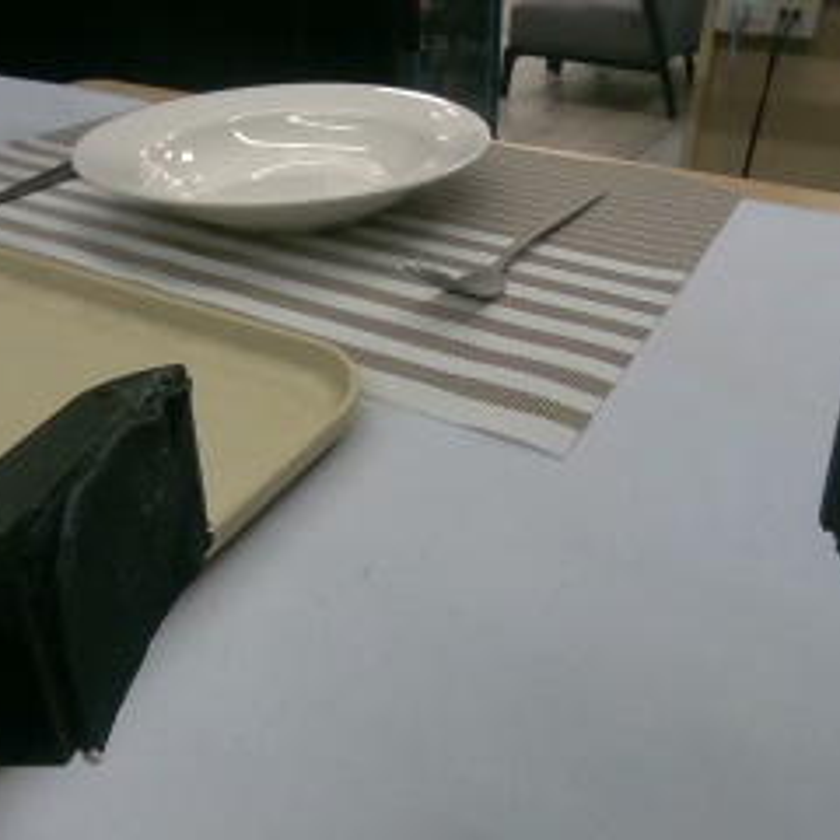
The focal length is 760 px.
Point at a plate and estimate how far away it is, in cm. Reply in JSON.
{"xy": [278, 159], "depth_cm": 45.2}
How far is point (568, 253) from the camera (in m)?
0.368
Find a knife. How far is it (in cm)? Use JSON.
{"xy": [36, 183], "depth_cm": 43.9}
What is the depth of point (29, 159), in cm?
47.5
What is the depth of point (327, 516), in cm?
21.9
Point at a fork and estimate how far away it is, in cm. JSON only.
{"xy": [481, 285], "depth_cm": 33.4}
